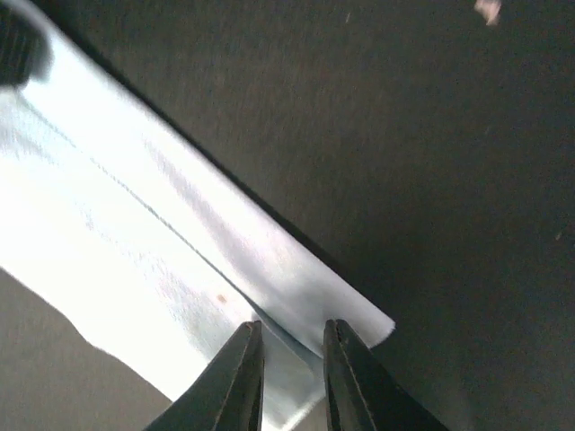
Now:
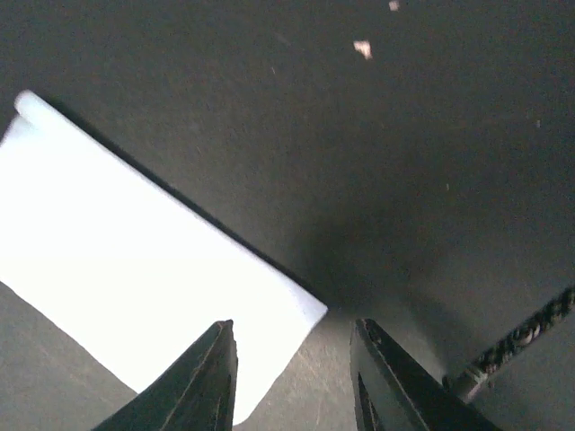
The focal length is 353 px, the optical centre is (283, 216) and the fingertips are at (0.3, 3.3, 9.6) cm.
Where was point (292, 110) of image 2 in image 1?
[362, 82]
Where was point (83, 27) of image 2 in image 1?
out of view
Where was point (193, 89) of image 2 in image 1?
[227, 24]
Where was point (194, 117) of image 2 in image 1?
[221, 65]
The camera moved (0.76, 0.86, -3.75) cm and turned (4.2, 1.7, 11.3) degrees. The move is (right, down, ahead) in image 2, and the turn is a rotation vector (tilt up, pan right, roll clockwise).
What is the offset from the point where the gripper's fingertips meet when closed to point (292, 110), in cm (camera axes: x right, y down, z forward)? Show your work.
Same point in image 1: (362, 82)
Lens distortion: small
Without the rotation = (362, 82) rotated by (-4.2, -1.7, -11.3) degrees = (325, 100)
Disparity in x = 325 - 292 = 33 px
Pixels from centre = 325 - 283 = 42 px
Depth = (focal length × move right - pixels from centre × move ahead) / disparity = (353 × 0.76 - 42 × (-3.75)) / 33 = (268.28 - (-157.5)) / 33 = 425.78 / 33 = 12.9 cm
Right of the camera = (x - centre x) × depth / focal length = (292 - 283) × 12.9 / 353 = 0.3 cm
Down from the camera = (y - centre y) × depth / focal length = (110 - 216) × 12.9 / 353 = -3.9 cm
From the fingertips = (right, down, depth) - fingertips = (0.3, -3.9, 12.9) - (0.3, 3.3, 9.6) = (0.0, -7.2, 3.3) cm
Between the fingers? no
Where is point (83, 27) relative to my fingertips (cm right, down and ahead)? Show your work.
Same point in image 1: out of view, so can't triangulate
Estimated depth ≈ 13.0 cm
Right of the camera ≈ -7.5 cm
Down from the camera ≈ -7.1 cm
From the fingertips = (right, down, depth) - fingertips = (-7.5, -7.1, 13.0) - (0.3, 3.3, 9.6) = (-7.8, -10.4, 3.4) cm
Between the fingers? no
